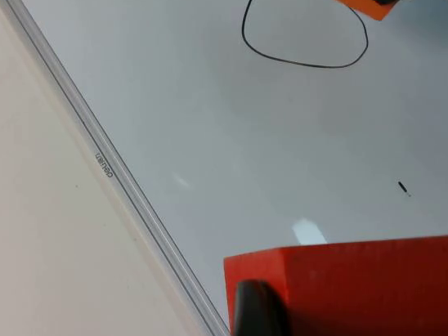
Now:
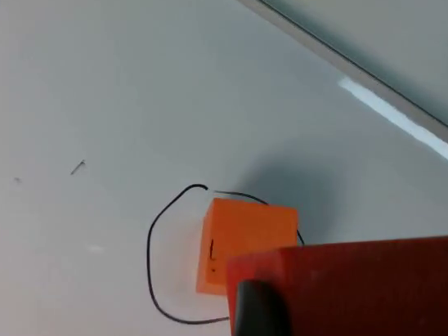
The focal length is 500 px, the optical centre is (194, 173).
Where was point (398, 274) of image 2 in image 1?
moved
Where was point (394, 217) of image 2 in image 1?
[441, 55]
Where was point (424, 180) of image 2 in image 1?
out of view
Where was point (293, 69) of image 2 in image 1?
out of view
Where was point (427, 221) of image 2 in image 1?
out of view
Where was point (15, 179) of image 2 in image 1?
out of view
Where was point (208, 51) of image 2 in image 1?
out of view
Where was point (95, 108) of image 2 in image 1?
out of view
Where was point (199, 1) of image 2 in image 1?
out of view
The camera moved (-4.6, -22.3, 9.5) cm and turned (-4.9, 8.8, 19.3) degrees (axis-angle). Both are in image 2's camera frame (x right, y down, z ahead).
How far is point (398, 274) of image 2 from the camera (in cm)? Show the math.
Match in image 1: it moved, so can't triangulate
Estimated depth ≈ 11.1 cm
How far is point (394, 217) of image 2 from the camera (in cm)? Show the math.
Match in image 1: (441, 55)
Lens distortion: small
Corrected for the turn = (441, 55) rotated by (4.9, -8.8, -19.3) degrees = (301, -44)
Shift in y = -44 − 217 = -261 px
Pixels from centre = -44 − 173 = -217 px
Depth = (focal length × move down − pixels from centre × move ahead) ÷ shift = (500 × (-22.3) − (-217) × 9.5) ÷ (-261) = (-11150 − (-2061.5)) ÷ (-261) = -9088.5 ÷ (-261) = 34.8 cm
